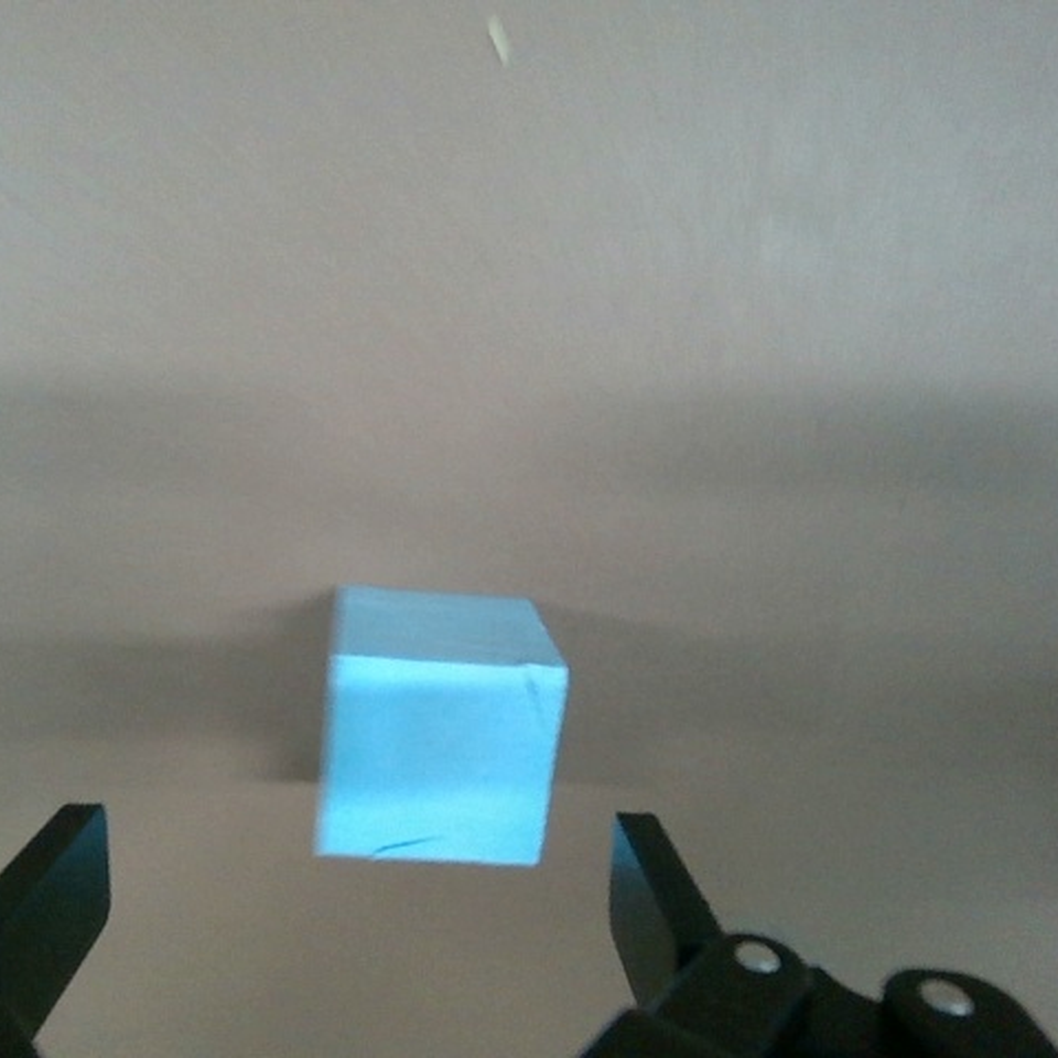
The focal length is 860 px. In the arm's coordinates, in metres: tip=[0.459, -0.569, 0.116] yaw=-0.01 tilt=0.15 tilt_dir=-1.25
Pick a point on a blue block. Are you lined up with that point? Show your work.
Blue block: pixel (448, 684)
Going straight down, the gripper lands at: (363, 751)
Offset right in the image ≈ 0.021 m
Offset up in the image ≈ 0.016 m
Image right, in the arm's axes = (cos(yaw), sin(yaw)) = (cos(-0.01), sin(-0.01)) = (1.000, -0.010)
Image up, in the arm's axes = (-sin(yaw), cos(yaw)) = (0.010, 1.000)
Move = offset right * image right + offset up * image up = 0.021 * (1.000, -0.010) + 0.016 * (0.010, 1.000) = (0.021, 0.016) m
Goal = tip + move = (0.459, -0.569) + (0.021, 0.016) = (0.480, -0.553) m
Length of the move = sqrt(0.021^2 + 0.016^2) = 0.026 m
Lined up (within 0.02 m)? 0.026 >= 0.02, so no
